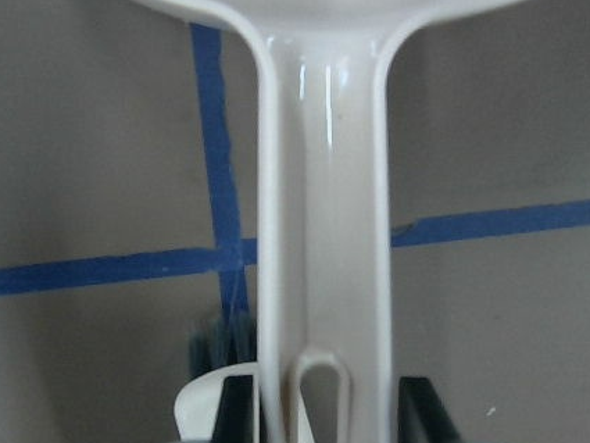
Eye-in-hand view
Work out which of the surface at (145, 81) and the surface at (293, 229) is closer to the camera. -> the surface at (293, 229)
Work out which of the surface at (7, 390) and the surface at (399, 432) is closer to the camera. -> the surface at (399, 432)
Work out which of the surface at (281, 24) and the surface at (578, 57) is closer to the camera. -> the surface at (281, 24)
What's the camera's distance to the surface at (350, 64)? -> 16.5 centimeters
